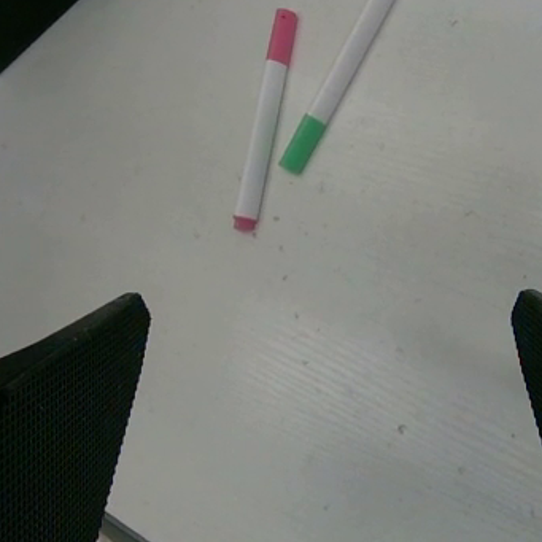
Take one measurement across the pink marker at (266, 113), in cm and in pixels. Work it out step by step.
Actual size ≈ 12.2 cm
Endpoints: (243, 231), (288, 10)
Size in the image = √((288 - 243)² + (231 - 10)²) = 226 px
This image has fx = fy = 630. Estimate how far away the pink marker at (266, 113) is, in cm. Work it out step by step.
Depth = focal length × actual size / size in the image = 630 × 12.2 / 226 = 34.0 cm
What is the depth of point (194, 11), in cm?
37.2
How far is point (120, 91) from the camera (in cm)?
38.6
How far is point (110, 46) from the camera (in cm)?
39.5
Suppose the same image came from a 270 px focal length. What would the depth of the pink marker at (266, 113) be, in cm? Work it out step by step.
Depth = focal length × actual size / size in the image = 270 × 12.2 / 226 = 14.6 cm
